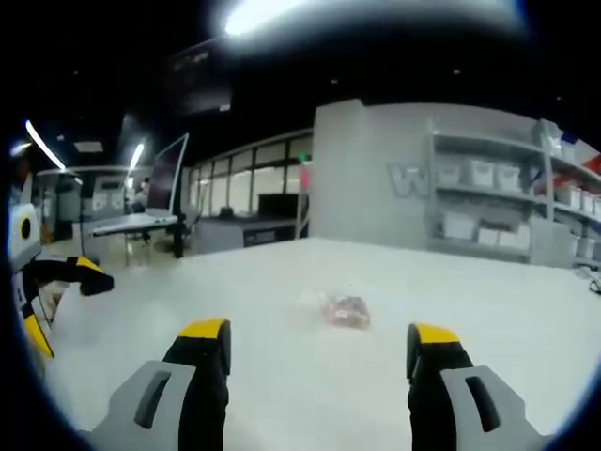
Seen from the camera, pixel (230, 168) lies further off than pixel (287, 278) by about 4.229 m.
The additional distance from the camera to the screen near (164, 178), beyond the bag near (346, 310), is 0.205 m.
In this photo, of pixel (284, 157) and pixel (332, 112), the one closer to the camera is pixel (332, 112).
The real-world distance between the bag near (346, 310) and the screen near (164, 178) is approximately 0.631 m.
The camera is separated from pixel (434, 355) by 0.063 m.
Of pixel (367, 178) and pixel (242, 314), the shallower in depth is pixel (242, 314).
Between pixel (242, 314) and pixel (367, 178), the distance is 2.986 m.
